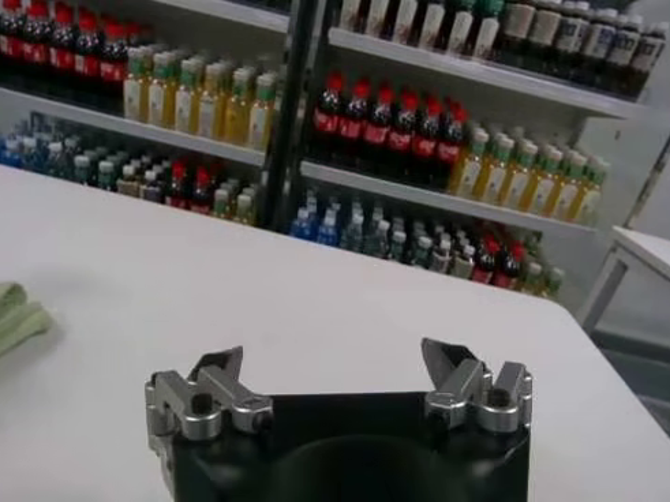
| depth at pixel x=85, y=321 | 37.2 cm. |
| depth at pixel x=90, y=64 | 123.7 cm. |
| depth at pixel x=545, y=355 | 50.3 cm. |
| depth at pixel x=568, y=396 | 44.4 cm. |
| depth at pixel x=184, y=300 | 43.2 cm. |
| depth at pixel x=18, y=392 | 29.4 cm. |
